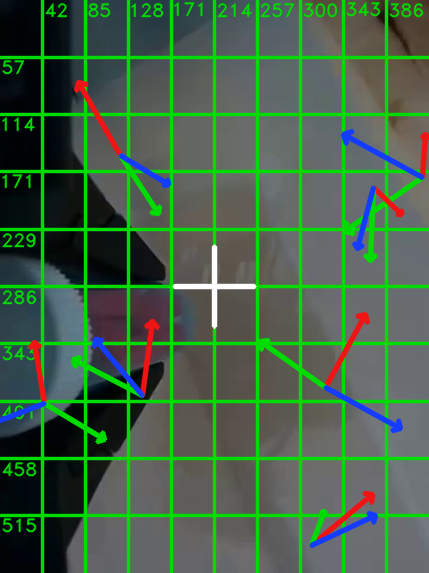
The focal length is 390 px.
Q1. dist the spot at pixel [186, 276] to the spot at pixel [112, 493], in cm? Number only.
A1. 8.2

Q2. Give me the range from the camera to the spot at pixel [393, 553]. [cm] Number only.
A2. 11.1

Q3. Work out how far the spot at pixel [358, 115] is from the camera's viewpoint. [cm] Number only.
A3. 13.3

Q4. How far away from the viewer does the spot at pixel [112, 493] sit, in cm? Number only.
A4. 13.7

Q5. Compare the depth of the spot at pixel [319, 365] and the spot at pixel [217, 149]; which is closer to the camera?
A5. spot at pixel [319, 365]

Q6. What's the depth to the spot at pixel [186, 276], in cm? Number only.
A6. 14.1

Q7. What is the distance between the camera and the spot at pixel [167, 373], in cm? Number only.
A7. 13.8

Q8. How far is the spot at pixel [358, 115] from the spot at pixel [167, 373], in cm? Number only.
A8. 11.2

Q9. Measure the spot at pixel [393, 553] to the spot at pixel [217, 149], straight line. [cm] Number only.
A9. 14.3

